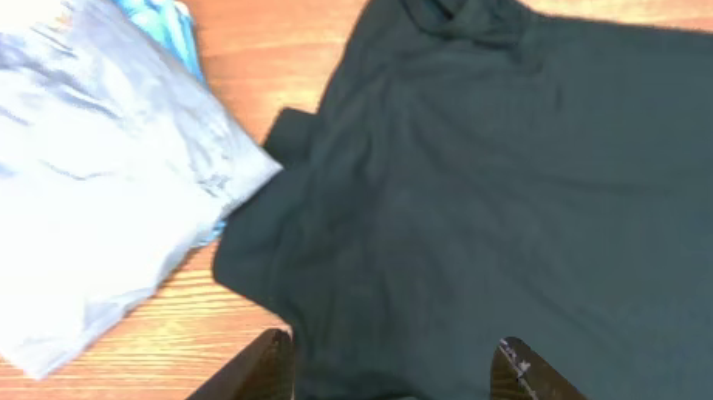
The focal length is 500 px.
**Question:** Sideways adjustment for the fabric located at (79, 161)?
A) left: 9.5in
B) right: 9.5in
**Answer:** A)

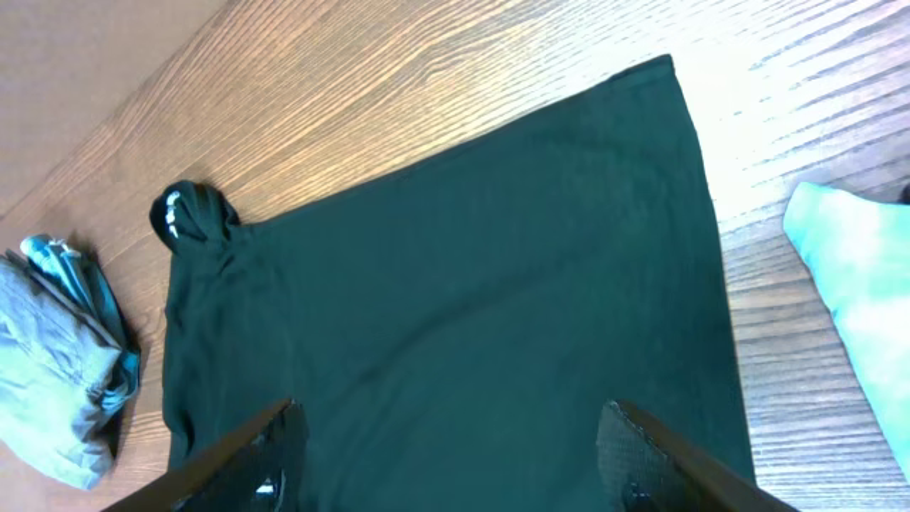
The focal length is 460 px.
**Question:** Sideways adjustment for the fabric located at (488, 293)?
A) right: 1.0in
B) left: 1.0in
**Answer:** A)

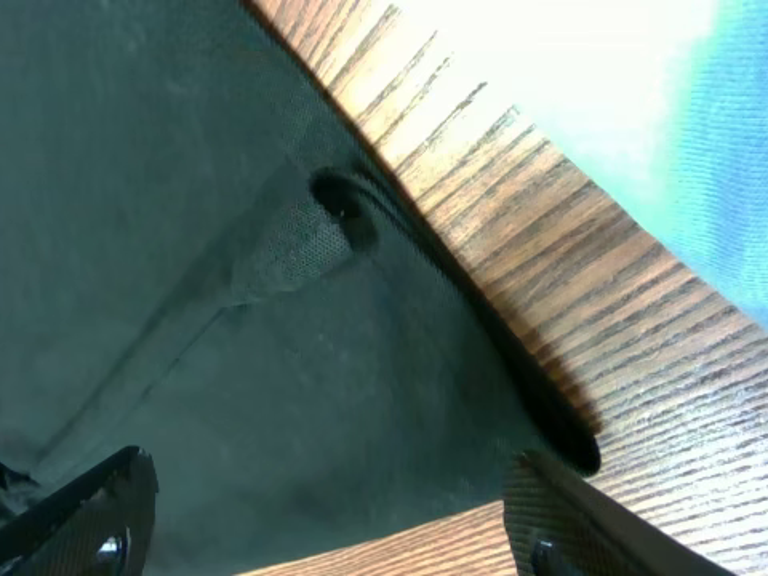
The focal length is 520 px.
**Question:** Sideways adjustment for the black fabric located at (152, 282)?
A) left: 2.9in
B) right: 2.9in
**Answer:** A)

